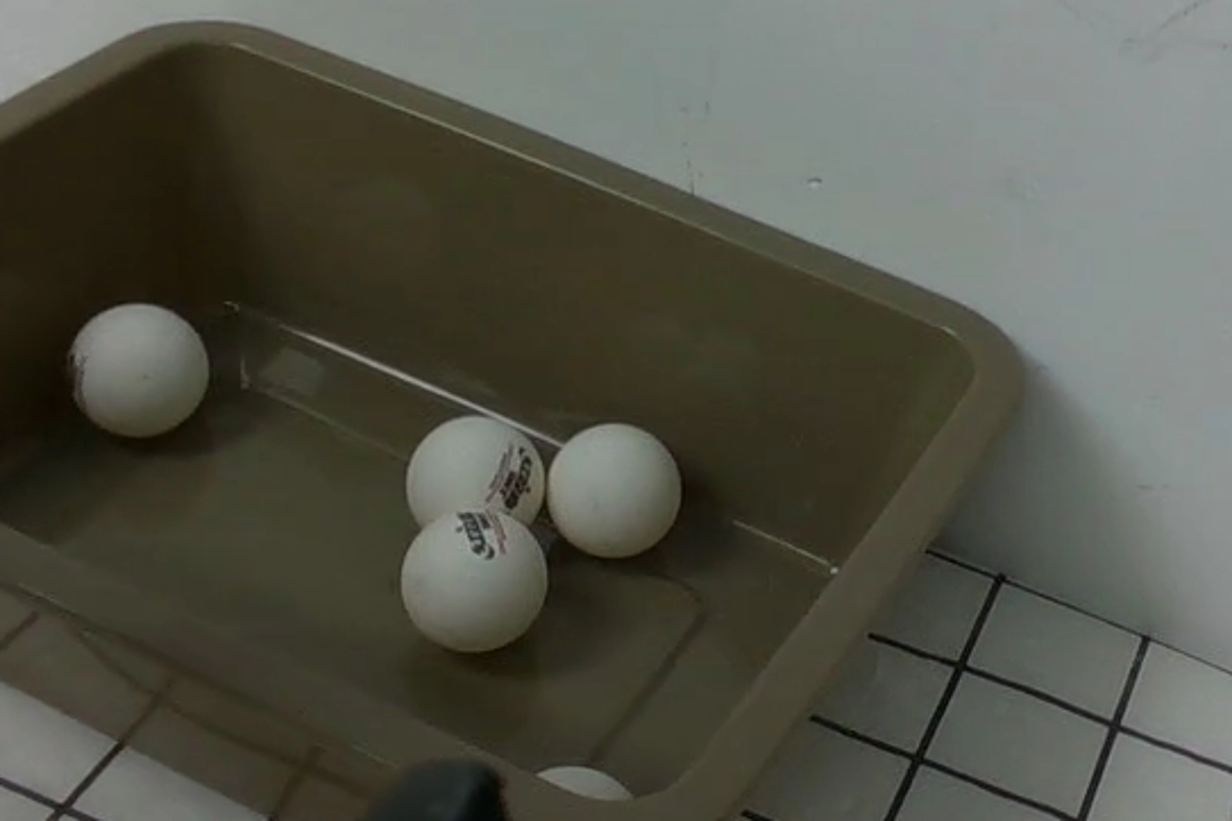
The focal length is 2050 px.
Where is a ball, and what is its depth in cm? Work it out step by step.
Position in the image: (137, 352)
Endpoints: (69, 370), (209, 370)
Span in pixels = 209 - 69 = 140 px
True span: about 4.0 cm
Depth = focal length * true span / span in pixels = 2050 * 4.0 / 140 = 58.6 cm
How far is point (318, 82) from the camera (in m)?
0.63
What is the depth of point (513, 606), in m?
0.56
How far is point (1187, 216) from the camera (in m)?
0.54
